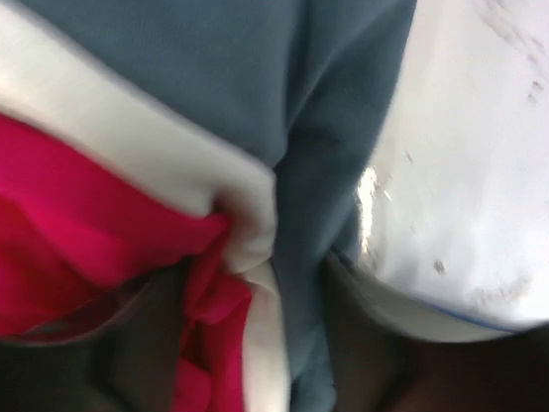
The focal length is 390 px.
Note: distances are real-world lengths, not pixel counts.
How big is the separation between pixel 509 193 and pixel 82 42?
19.4 cm

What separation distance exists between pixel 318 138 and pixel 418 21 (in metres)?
0.084

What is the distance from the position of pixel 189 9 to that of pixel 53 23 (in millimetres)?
39

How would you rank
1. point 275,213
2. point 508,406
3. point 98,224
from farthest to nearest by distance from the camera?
point 275,213
point 98,224
point 508,406

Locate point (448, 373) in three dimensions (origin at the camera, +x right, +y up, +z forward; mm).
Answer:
(16, -15, 36)

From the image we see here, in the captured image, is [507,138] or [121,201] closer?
[121,201]

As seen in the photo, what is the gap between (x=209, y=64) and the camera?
0.388ft

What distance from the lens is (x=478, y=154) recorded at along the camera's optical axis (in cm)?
18.9

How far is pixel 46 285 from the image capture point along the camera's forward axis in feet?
0.406

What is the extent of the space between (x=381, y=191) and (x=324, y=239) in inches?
2.63

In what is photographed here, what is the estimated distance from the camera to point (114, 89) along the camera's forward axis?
0.109m

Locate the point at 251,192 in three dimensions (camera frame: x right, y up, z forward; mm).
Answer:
(-8, 4, 127)

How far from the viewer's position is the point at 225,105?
0.399 ft

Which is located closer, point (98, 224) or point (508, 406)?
point (508, 406)

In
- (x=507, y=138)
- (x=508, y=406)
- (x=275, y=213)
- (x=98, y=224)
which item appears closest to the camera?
(x=508, y=406)

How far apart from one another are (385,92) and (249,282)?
0.294 ft

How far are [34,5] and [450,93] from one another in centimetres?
17.0

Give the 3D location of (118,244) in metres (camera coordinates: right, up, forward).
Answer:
(-0.048, -0.012, 0.117)

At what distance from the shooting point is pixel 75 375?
0.043m

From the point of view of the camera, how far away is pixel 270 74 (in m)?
0.125

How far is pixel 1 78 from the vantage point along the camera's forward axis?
10.1 cm

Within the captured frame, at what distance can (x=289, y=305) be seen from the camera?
146 mm

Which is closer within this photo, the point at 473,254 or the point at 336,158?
the point at 336,158
